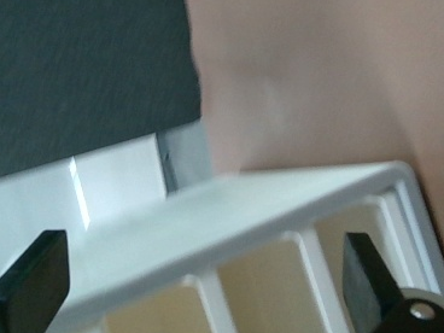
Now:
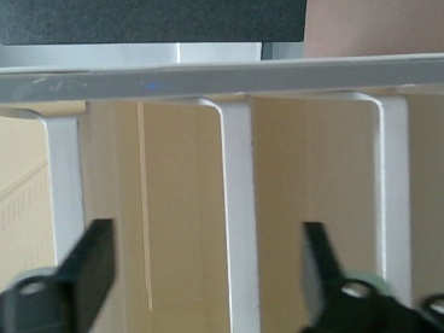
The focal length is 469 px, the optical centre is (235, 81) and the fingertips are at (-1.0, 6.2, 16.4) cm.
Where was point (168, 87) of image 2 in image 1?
[160, 279]
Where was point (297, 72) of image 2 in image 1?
[244, 237]
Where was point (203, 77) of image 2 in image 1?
[185, 264]
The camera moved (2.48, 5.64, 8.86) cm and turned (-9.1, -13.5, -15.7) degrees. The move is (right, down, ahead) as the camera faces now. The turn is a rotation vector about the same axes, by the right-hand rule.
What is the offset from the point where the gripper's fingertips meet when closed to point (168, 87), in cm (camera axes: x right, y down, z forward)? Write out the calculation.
In image 1: (160, 279)
Lens distortion: small
With the camera's turn undone = (160, 279) rotated by (9.1, 13.5, 15.7) degrees = (233, 183)
Disparity in y = 183 - 87 = 96 px
Pixels from centre = 183 - 81 = 102 px
Depth = (focal length · move down - pixels from centre · move ahead) / disparity = (469 · 5.64 - 102 · 8.86) / 96 = (2645.16 - 903.72) / 96 = 1741.44 / 96 = 18.1 cm
Right of the camera = (x - centre x) · depth / focal length = (168 - 235) · 18.1 / 469 = -2.6 cm
Down from the camera = (y - centre y) · depth / focal length = (87 - 81) · 18.1 / 469 = 0.2 cm
From the fingertips = (right, down, depth) - fingertips = (-2.6, 0.2, 18.1) - (-1.0, 6.2, 16.4) = (-1.6, -6.0, 1.7) cm
Between the fingers? no
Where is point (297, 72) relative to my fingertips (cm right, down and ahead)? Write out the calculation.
In image 1: (244, 237)
Lens distortion: small
With the camera's turn undone = (244, 237) rotated by (9.1, 13.5, 15.7) degrees = (321, 173)
Disparity in y = 173 - 72 = 101 px
Pixels from centre = 173 - 81 = 92 px
Depth = (focal length · move down - pixels from centre · move ahead) / disparity = (469 · 5.64 - 92 · 8.86) / 101 = (2645.16 - 815.12) / 101 = 1830.04 / 101 = 18.1 cm
Right of the camera = (x - centre x) · depth / focal length = (297 - 235) · 18.1 / 469 = 2.4 cm
Down from the camera = (y - centre y) · depth / focal length = (72 - 81) · 18.1 / 469 = -0.3 cm
From the fingertips = (right, down, depth) - fingertips = (2.4, -0.3, 18.1) - (-1.0, 6.2, 16.4) = (3.4, -6.5, 1.7) cm
Between the fingers? no
